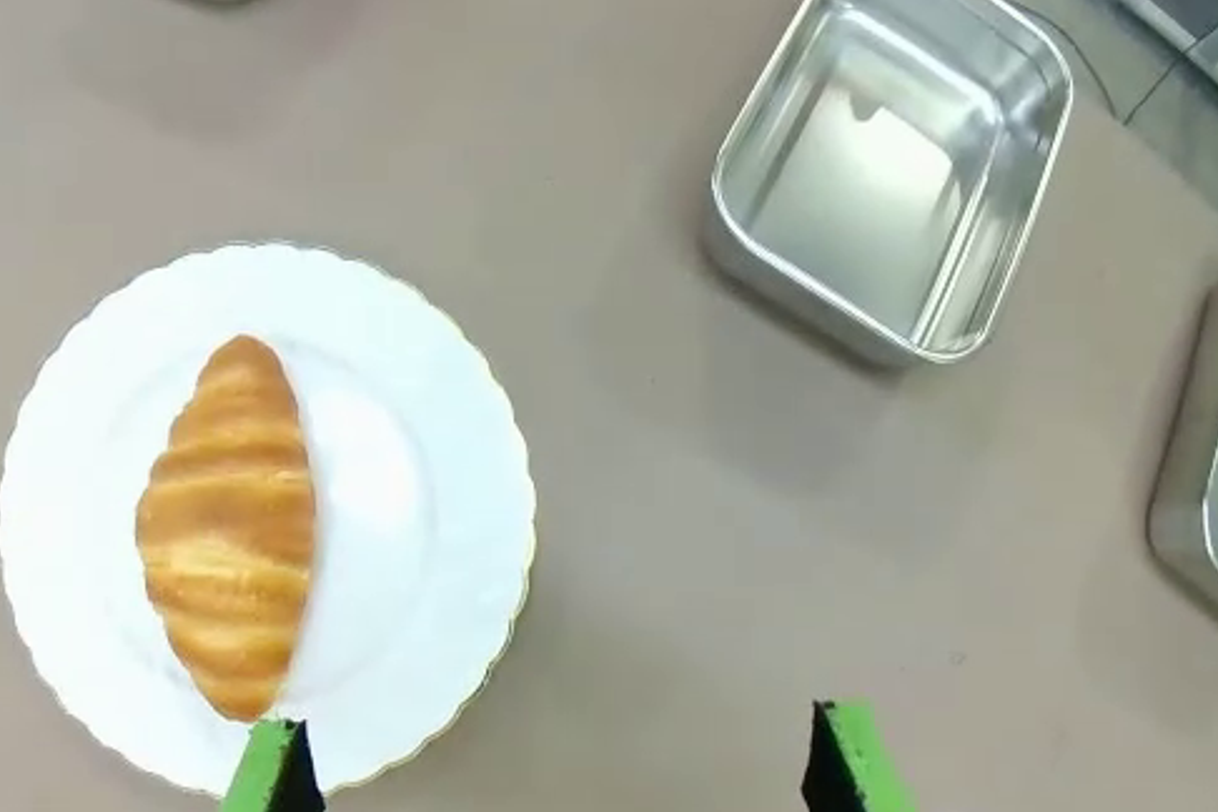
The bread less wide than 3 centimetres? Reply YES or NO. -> NO
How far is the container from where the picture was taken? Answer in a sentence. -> That's 37.8 centimetres.
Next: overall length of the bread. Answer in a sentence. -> That's around 14.4 centimetres.
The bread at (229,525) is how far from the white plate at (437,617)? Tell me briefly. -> Around 8.9 centimetres, point to point.
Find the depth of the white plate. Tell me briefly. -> Approximately 34.9 centimetres.
